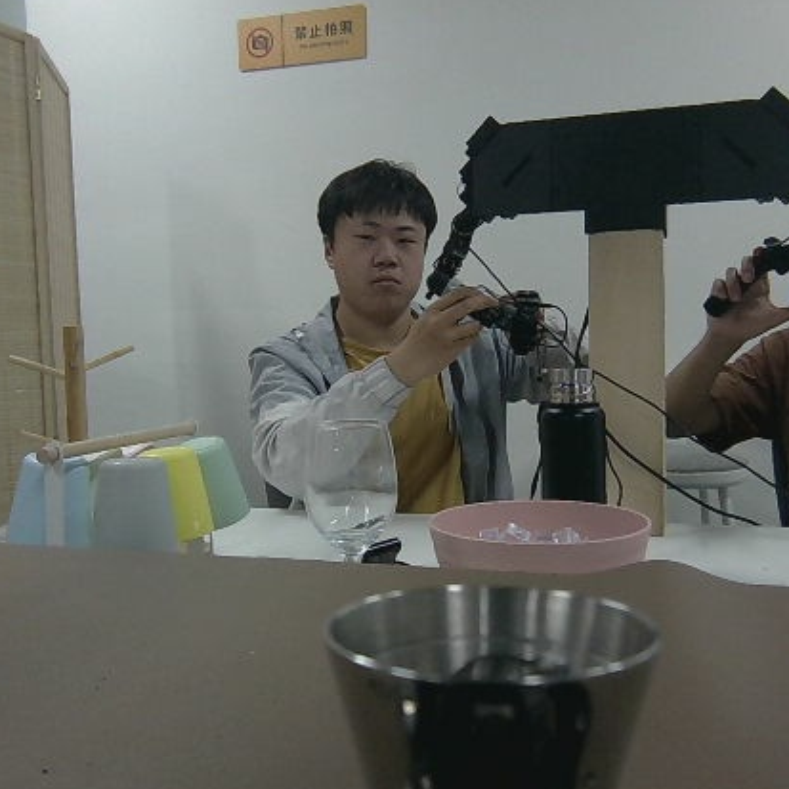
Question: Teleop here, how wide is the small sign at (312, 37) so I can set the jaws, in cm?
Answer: 15.5 cm

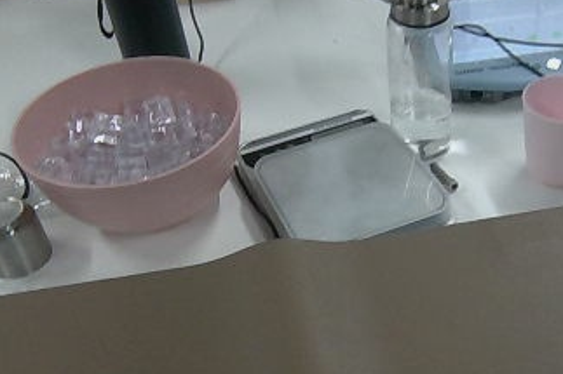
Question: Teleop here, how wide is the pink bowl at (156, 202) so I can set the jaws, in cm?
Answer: 18.8 cm

